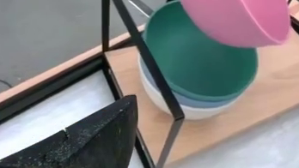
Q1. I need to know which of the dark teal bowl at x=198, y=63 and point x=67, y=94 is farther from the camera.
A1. point x=67, y=94

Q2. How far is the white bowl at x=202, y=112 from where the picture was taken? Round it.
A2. about 33 centimetres

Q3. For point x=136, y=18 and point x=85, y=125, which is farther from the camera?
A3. point x=136, y=18

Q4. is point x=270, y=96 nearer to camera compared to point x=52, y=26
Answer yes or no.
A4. yes

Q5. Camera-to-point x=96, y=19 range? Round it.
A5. about 168 centimetres

